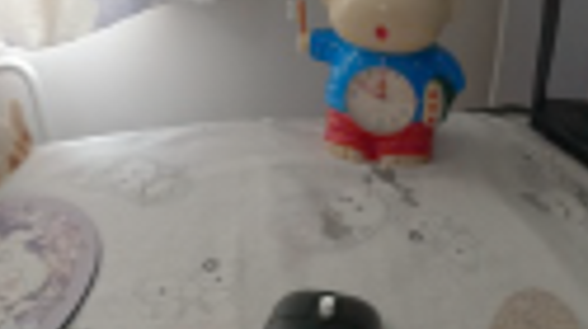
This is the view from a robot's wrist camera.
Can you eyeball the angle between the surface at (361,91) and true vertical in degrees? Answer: Around 2 deg
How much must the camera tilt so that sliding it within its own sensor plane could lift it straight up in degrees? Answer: Around 30 deg
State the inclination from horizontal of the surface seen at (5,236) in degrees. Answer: Around 1 deg
